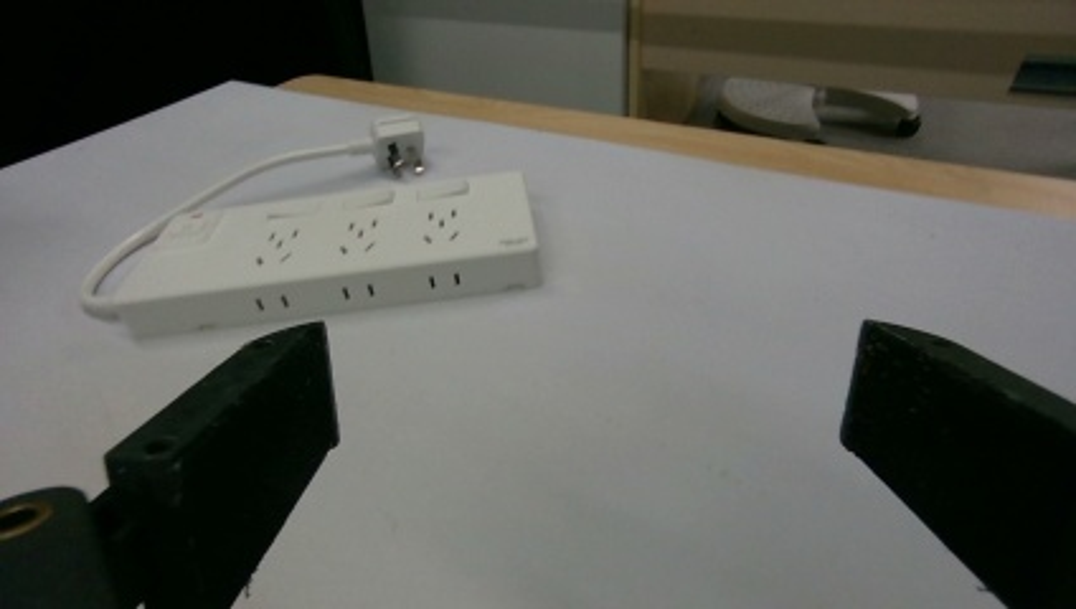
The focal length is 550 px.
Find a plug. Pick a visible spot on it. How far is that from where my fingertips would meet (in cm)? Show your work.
Where the fingertips would meet: pixel (580, 346), depth ~ 11.2 cm
Plug: pixel (394, 130), depth ~ 38.2 cm
Ahead = object depth - fingertip depth = 38.2 - 11.2 = 27.0 cm
Right of the fingertips ~ -10.7 cm
Down from the fingertips ~ -13.0 cm
Distance = sqrt(ahead**2 + right**2 + down**2) = sqrt(27.0**2 + (-10.7)**2 + (-13.0)**2) = 31.8 cm
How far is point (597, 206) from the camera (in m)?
0.345
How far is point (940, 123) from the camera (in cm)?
173.2
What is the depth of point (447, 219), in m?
0.297
